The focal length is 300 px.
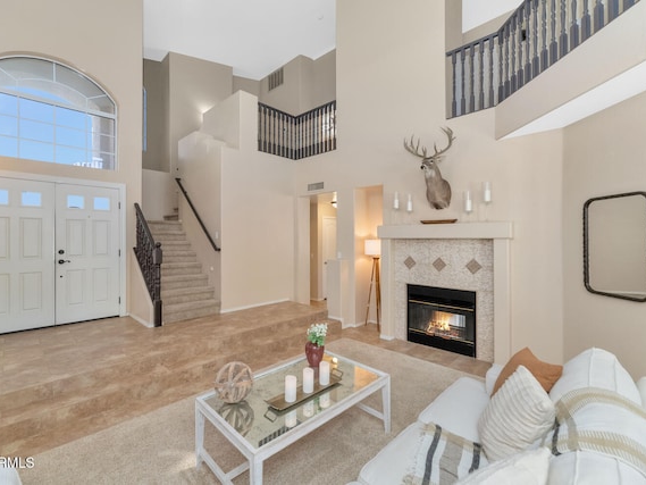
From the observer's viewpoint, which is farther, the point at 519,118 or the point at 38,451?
the point at 519,118

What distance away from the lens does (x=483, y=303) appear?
423cm

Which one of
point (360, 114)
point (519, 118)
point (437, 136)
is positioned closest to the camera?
point (519, 118)

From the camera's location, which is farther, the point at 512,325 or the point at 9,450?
the point at 512,325

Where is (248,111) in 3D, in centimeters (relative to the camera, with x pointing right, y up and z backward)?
(-148, 257, -591)

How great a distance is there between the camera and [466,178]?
433 cm

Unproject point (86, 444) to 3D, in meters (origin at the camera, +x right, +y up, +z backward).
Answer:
(-1.91, -1.64, -2.39)

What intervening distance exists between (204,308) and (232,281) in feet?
2.26

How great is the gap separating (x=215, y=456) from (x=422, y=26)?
6.03 metres

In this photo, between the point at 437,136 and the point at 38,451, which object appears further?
the point at 437,136

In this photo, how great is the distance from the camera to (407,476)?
1.52 metres

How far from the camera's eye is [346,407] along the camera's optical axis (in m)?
2.31

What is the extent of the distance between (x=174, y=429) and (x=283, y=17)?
25.5ft

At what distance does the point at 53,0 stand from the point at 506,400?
7324 mm

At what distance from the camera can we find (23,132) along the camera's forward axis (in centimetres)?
429

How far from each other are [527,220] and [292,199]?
4318mm

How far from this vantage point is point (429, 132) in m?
4.67

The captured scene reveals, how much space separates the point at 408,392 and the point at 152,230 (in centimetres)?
569

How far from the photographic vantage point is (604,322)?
311 centimetres

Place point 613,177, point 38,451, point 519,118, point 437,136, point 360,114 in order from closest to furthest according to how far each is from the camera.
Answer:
point 38,451
point 613,177
point 519,118
point 437,136
point 360,114

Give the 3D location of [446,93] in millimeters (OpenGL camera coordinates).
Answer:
(1821, 2199, -4529)

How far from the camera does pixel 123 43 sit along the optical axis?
510 centimetres

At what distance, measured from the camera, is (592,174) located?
3.25 meters
